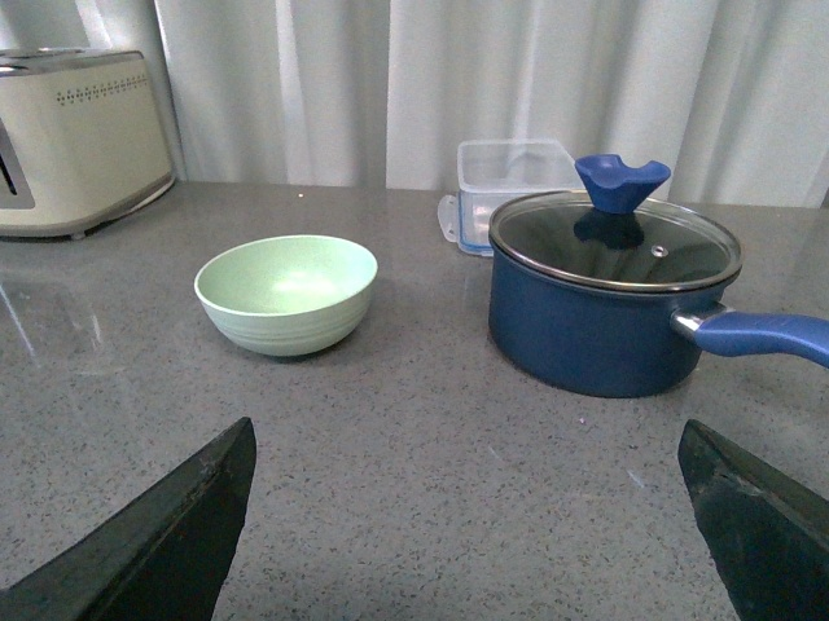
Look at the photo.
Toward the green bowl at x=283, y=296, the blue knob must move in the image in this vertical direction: down.
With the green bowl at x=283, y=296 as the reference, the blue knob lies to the right in the picture.
